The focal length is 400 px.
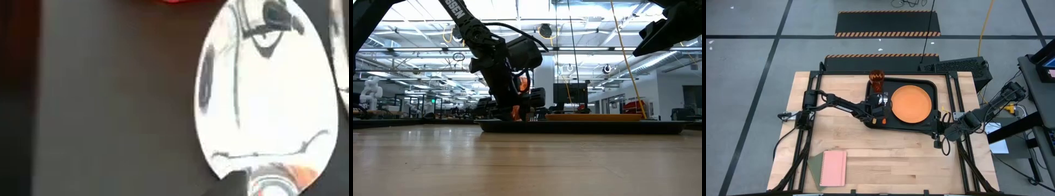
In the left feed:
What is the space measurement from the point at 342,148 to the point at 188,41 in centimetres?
6.4

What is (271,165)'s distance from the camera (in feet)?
0.386

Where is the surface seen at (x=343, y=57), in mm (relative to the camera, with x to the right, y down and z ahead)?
(60, -15, 135)

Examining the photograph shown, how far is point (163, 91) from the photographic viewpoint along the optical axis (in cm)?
13.5

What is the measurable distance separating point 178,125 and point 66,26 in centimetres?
5.5

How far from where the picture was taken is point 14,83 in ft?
0.442

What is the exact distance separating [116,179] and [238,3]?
0.243 ft

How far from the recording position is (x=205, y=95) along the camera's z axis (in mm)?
132

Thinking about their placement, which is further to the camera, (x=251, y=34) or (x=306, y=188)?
(x=251, y=34)

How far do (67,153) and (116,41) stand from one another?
0.042 metres

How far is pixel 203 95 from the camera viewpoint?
0.132 meters

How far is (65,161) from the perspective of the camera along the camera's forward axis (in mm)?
125

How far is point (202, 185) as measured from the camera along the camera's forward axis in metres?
0.117

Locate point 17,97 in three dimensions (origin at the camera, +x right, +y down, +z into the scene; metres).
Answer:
(-0.045, 0.000, 0.133)

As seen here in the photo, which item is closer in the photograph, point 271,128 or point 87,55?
point 271,128

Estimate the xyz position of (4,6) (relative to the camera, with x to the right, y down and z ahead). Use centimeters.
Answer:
(-5.3, -2.9, 14.6)

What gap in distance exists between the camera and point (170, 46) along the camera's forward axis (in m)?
0.144

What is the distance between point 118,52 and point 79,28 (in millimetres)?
18

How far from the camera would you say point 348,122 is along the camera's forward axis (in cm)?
12.4
